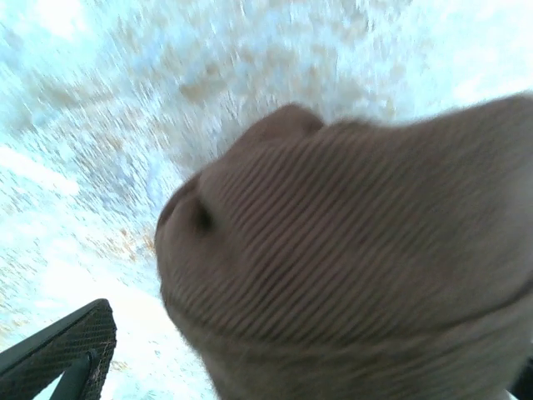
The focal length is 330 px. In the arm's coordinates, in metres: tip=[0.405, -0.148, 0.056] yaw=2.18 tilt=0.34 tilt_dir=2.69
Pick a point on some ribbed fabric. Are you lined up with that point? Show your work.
Ribbed fabric: at (343, 260)
Where the gripper would land: (270, 315)
Gap right in the picture: about 0.011 m
Gap up in the picture: about 0.026 m
Picture right, in the arm's axes = (cos(yaw), sin(yaw)) = (cos(2.18), sin(2.18)) = (-0.572, 0.820)
Picture up, in the arm's axes = (-sin(yaw), cos(yaw)) = (-0.820, -0.572)
Move = gap right * picture right + gap up * picture up = 0.011 * (-0.572, 0.820) + 0.026 * (-0.820, -0.572) = (-0.028, -0.006) m
New position = tip + move = (0.405, -0.148) + (-0.028, -0.006) = (0.377, -0.154) m
Distance to move = sqrt((-0.028)^2 + (-0.006)^2) = 0.029 m
Lined up (within 0.02 m)? 0.029 >= 0.02, so no
